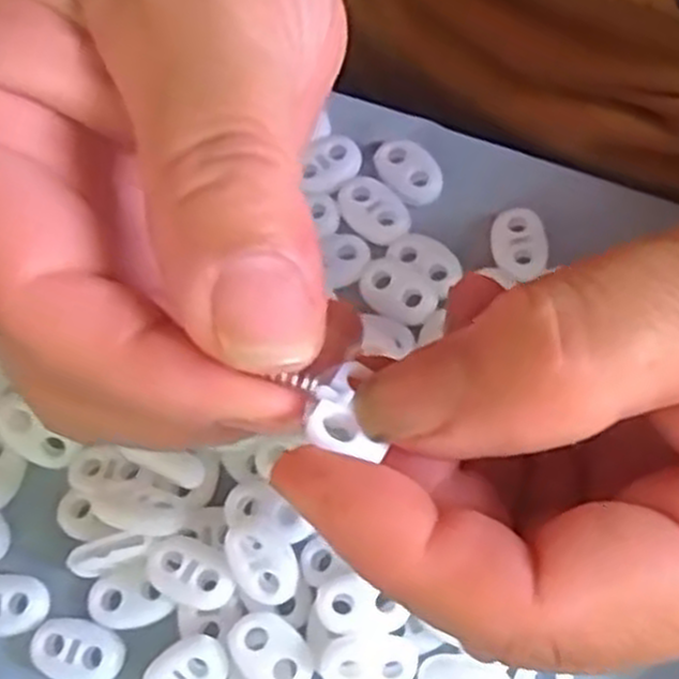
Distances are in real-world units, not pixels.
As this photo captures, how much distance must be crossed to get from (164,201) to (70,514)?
0.411ft

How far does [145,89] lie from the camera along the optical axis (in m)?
0.131

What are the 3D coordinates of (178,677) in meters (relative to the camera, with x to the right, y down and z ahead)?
(-0.037, 0.081, 0.200)

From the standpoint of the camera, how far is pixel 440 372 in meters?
0.120

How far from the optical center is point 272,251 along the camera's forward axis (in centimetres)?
12.6

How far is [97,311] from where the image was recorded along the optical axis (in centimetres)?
12.8

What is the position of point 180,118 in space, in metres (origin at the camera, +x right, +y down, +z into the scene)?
(-0.021, -0.030, 0.128)

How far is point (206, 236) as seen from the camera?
4.91 inches

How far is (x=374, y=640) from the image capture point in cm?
19.1

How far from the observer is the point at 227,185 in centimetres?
12.5

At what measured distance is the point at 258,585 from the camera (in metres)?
0.200

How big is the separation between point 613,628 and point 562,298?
44 mm

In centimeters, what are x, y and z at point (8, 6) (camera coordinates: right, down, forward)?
(-4.5, -4.6, 13.9)

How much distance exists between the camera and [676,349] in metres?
0.108
